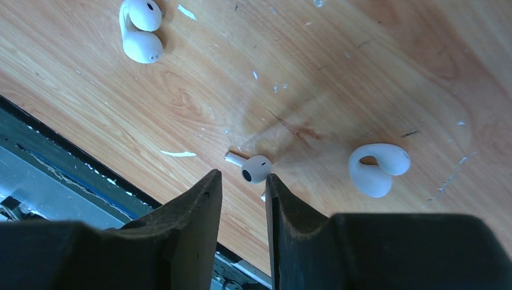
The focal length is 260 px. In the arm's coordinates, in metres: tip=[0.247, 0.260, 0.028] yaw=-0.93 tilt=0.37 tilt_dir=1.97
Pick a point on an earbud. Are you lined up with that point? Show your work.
Earbud: pixel (370, 176)
Spot straight below the gripper: (243, 174)
Gap right in the picture ≈ 0.063 m
Gap up in the picture ≈ 0.023 m
Picture right, in the arm's axes = (cos(yaw), sin(yaw)) = (cos(-0.93), sin(-0.93)) = (0.598, -0.802)
Picture up, in the arm's axes = (-sin(yaw), cos(yaw)) = (0.802, 0.598)
Move = gap right × picture right + gap up × picture up = 0.063 × (0.598, -0.802) + 0.023 × (0.802, 0.598) = (0.056, -0.037) m
New position = tip + move = (0.247, 0.260) + (0.056, -0.037) = (0.303, 0.223) m
Distance to move = √(0.056² + (-0.037)²) = 0.067 m
Lined up (within 0.02 m)? 0.067 ≥ 0.02, so no
